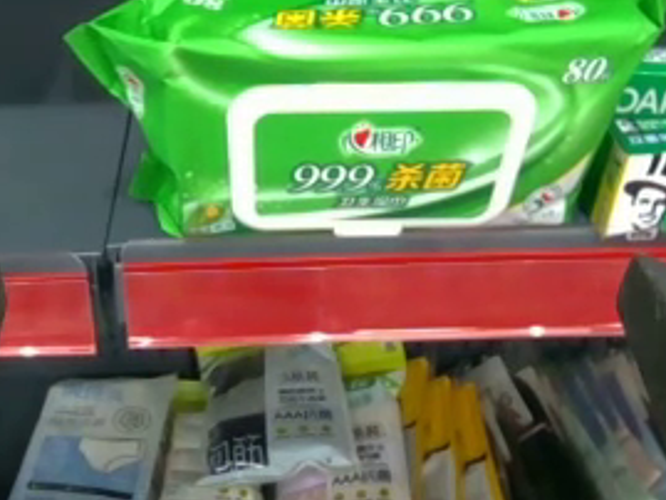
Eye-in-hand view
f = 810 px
What distance separates point column 592, row 464 from the camera? Use a full sentence.
From where the picture was taken, point column 592, row 464 is about 82.0 cm away.
Find the distance between point column 446, row 48 and the camera. Use a full sentence.
From the viewpoint of this photo, point column 446, row 48 is 32.2 cm away.
Please tell me the depth of the green wipes pack at column 372, row 90 as seen from the camera. Use a full sentence.
The green wipes pack at column 372, row 90 is at a depth of 32.2 cm.
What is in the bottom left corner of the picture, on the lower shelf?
It is a packaged pair of underwear, with white briefs pictured on the front.
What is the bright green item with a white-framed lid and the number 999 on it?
A pack of wet wipes
Where along the depth axis is point column 199, row 377, counting from the camera? Use a full sentence.
In this image, the depth of point column 199, row 377 is roughly 80.6 cm.
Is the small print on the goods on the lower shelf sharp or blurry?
It is blurry, and much of the small print is hard to read.
